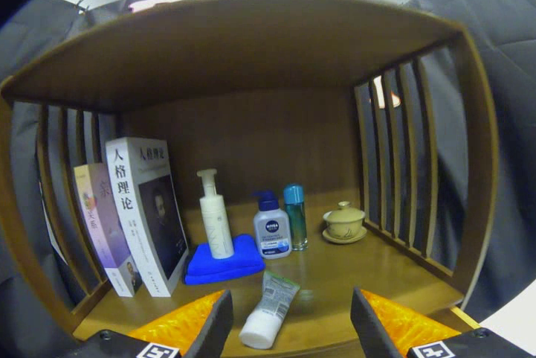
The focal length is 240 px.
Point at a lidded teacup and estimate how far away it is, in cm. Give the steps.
Pixel: (344, 222)
Edge pixels: (324, 222), (363, 222)
Size in the image = 363 - 324 = 39 px
Physical size ~ 7.6 cm
Distance = focal length * physical size / size in the image = 240 * 7.6 / 39 = 46.8 cm
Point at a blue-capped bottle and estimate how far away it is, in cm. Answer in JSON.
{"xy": [270, 225], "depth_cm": 40.8}
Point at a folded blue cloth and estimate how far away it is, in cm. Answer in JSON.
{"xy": [225, 265], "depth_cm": 36.4}
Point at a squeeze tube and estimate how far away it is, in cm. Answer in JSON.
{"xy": [269, 311], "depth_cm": 22.9}
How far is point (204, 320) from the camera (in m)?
0.100
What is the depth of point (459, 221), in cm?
80.8
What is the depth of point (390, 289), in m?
0.294
